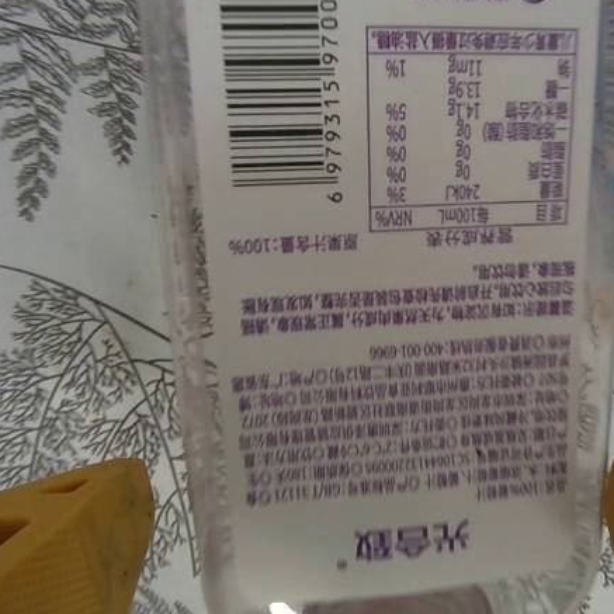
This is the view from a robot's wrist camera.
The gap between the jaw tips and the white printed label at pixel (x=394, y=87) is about 2.5in.
